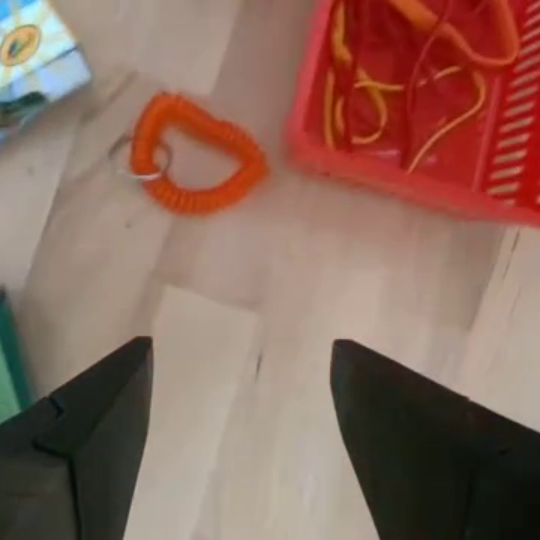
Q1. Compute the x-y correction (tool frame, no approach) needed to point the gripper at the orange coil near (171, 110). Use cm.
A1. left: 2.4 centimeters / up: 4.8 centimeters

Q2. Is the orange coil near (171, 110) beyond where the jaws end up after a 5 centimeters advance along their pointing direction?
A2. yes

